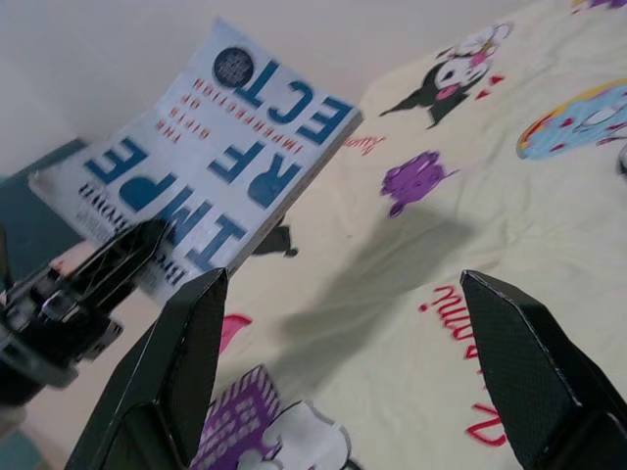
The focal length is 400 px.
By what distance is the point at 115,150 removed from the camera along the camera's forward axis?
31.1cm

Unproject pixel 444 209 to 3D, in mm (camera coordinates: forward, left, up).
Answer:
(415, -137, 22)

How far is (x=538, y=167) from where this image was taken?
37.5 cm

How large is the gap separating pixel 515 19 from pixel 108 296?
0.75 m

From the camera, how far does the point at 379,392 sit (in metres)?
0.28

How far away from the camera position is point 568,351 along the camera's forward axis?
74 mm

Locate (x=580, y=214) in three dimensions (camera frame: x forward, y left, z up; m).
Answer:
(0.298, -0.201, 0.012)

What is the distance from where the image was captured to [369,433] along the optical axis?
0.835 feet

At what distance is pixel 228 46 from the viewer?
331mm

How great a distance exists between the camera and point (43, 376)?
233 millimetres

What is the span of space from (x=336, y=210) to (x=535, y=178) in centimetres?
27.0

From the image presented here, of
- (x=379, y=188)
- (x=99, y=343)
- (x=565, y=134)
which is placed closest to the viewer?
(x=99, y=343)

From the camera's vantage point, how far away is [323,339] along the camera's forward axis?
1.173ft

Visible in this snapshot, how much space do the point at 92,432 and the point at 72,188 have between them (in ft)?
0.92

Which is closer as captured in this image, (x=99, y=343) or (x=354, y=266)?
(x=99, y=343)

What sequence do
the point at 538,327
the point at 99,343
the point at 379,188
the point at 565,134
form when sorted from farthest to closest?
the point at 379,188 > the point at 565,134 > the point at 99,343 > the point at 538,327

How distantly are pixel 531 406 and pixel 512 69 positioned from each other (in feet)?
2.07

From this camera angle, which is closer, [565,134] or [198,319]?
[198,319]

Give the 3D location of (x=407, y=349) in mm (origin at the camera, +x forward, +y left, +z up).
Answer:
(293, -70, -87)

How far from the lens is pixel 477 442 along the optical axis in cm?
21.3

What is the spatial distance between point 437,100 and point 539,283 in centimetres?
47.7

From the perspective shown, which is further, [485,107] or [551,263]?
[485,107]

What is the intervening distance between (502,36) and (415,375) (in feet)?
2.06
